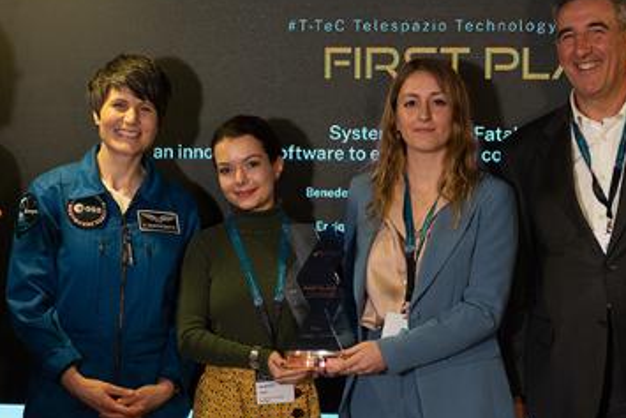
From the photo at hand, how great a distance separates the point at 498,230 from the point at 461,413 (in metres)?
0.49

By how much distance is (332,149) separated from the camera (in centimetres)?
517

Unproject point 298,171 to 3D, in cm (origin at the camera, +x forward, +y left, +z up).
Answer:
(519, 4, 12)

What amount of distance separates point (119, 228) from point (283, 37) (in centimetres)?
90

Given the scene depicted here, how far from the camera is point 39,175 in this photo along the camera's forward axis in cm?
511

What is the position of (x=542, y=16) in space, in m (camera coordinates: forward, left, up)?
(5.10, -0.70, 0.58)

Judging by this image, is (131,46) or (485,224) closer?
(485,224)

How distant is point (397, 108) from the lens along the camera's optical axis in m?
4.50

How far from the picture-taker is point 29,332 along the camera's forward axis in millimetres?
4625

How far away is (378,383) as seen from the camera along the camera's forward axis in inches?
176

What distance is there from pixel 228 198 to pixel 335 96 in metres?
0.61

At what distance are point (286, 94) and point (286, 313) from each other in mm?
877

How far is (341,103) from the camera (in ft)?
17.0

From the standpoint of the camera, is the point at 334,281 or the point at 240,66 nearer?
the point at 334,281

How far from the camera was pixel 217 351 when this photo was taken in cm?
451

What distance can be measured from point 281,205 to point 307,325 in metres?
0.71

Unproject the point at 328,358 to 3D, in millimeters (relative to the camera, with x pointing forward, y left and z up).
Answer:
(4358, -42, -394)

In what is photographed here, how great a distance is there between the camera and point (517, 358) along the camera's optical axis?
181 inches

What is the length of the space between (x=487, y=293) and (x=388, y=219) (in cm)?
35

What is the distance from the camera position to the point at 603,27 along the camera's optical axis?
452cm
